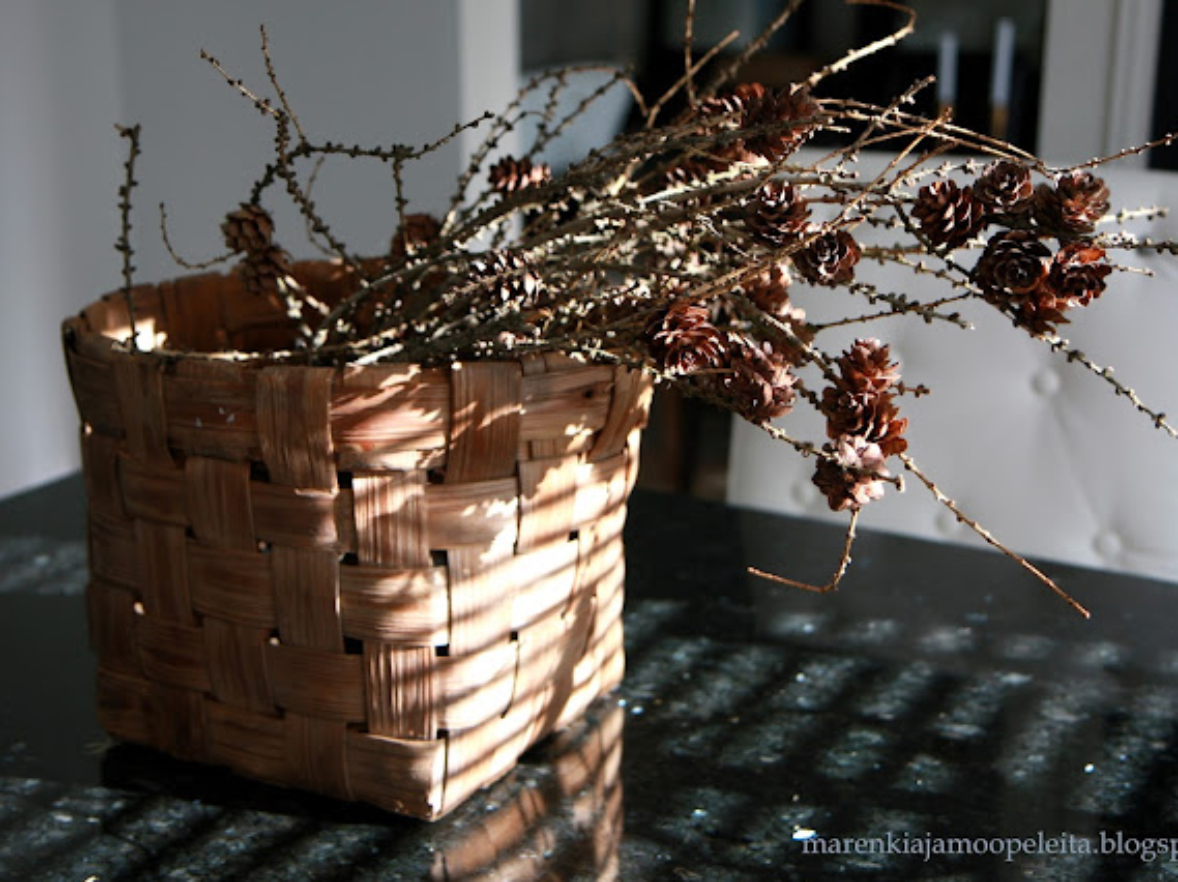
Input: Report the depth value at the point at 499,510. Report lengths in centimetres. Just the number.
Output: 77.9
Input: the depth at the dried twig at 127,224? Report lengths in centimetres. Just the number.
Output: 79.5
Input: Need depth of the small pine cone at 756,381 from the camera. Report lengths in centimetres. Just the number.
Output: 74.7
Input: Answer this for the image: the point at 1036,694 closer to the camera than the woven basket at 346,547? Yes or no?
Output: no
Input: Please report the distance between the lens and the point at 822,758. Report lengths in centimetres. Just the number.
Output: 85.5
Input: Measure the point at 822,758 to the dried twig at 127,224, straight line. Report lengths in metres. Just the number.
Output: 0.325
